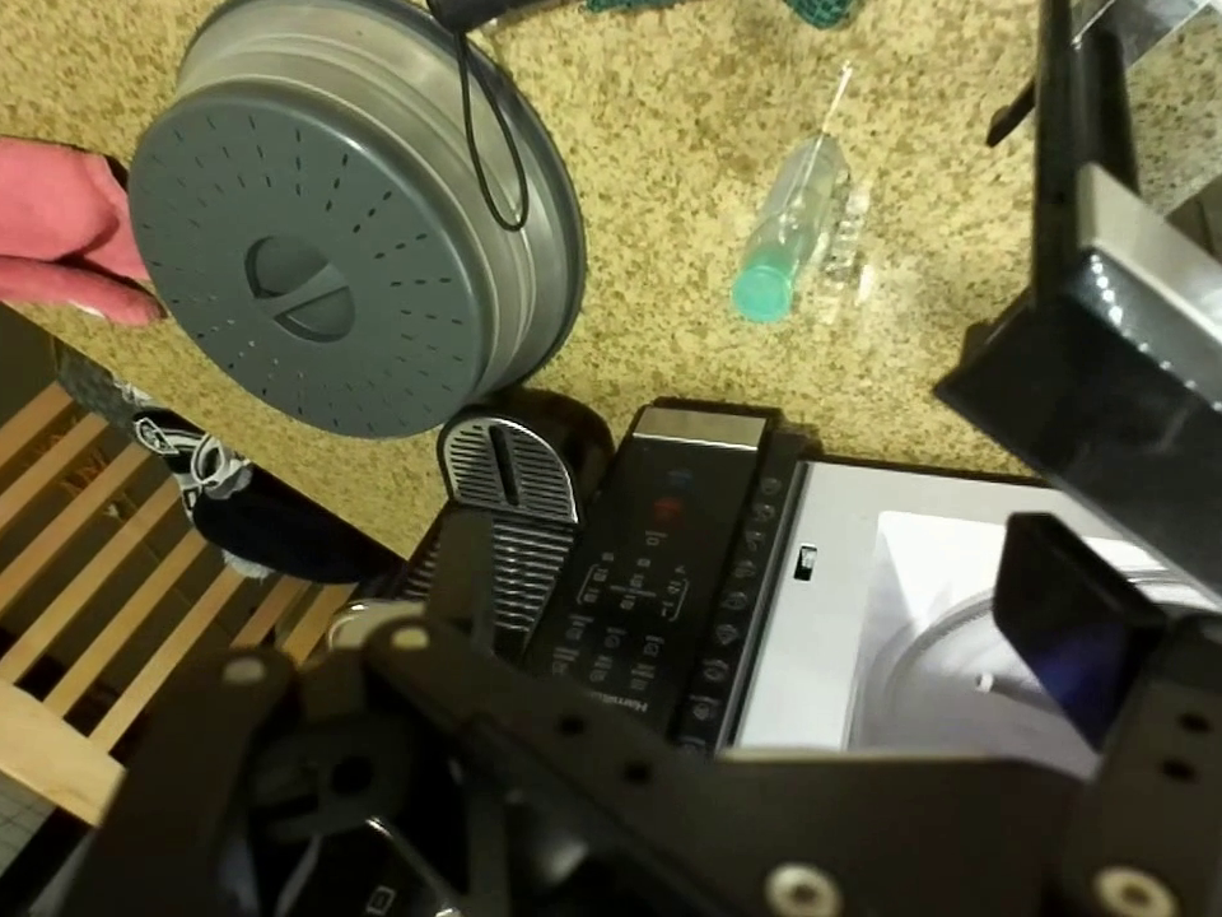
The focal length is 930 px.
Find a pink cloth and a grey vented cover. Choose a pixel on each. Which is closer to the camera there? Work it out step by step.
Pink cloth: at (14, 218), depth ≈ 60.3 cm
Grey vented cover: at (357, 243), depth ≈ 46.0 cm
Depths: 46.0 < 60.3
Closer to the camera: grey vented cover
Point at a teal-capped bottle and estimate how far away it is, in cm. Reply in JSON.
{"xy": [782, 243], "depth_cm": 36.8}
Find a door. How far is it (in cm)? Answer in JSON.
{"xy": [1195, 420], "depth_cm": 14.2}
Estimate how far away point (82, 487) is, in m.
1.162
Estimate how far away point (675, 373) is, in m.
0.552
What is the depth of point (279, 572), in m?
1.196
